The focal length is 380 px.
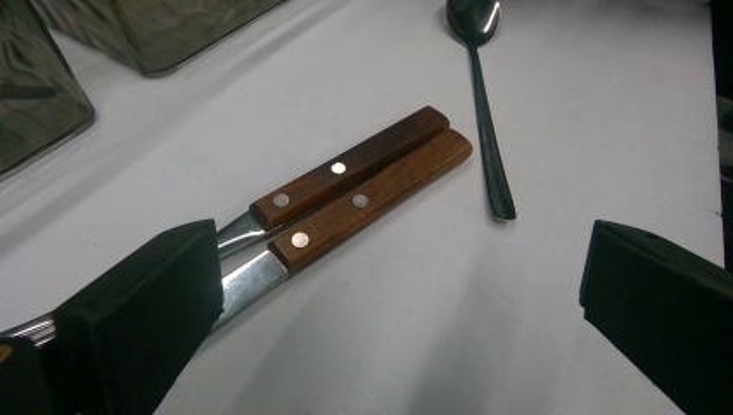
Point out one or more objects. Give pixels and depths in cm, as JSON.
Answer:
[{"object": "spoon", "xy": [483, 111], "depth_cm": 19.4}]

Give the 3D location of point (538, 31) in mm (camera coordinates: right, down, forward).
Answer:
(117, -119, 253)

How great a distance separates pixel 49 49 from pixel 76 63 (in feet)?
0.192

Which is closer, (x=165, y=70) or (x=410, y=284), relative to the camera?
(x=410, y=284)

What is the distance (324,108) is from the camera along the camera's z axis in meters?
0.186

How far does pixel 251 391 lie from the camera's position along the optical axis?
11.0 cm

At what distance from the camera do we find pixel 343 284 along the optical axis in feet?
0.433

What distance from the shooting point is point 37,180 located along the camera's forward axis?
14.7cm

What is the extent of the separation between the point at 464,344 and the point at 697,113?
0.673 ft

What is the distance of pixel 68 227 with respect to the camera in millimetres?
136

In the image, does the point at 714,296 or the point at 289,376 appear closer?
the point at 714,296

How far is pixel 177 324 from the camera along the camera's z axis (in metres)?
0.069

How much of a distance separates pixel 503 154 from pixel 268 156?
109 mm

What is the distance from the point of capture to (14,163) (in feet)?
0.479

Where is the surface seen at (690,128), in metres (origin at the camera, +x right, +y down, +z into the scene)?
(0.177, -0.043, 0.203)

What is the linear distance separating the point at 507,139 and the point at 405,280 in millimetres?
96

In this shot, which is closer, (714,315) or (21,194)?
(714,315)

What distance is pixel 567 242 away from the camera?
151 mm
